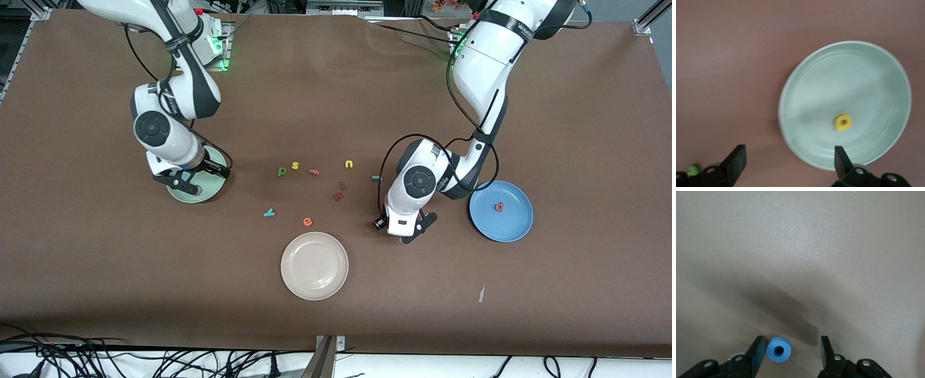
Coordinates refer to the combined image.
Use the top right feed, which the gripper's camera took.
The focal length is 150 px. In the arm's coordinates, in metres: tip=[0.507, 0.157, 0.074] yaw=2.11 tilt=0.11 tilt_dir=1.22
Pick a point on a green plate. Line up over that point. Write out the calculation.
Green plate: pixel (851, 77)
Going straight down, the gripper lands at: (790, 125)
Gap right in the image ~ 0.095 m
Gap up in the image ~ 0.069 m
Image right, in the arm's axes = (cos(yaw), sin(yaw)) = (cos(2.11), sin(2.11)) = (-0.513, 0.858)
Image up, in the arm's axes = (-sin(yaw), cos(yaw)) = (-0.858, -0.513)
Move = gap right * image right + gap up * image up = 0.095 * (-0.513, 0.858) + 0.069 * (-0.858, -0.513) = (-0.108, 0.046) m
New position = tip + move = (0.507, 0.157) + (-0.108, 0.046) = (0.399, 0.203) m
Distance to move = sqrt((-0.108)**2 + 0.046**2) = 0.117 m
Lined up before moving (within 0.02 m)? 0.117 >= 0.02, so no
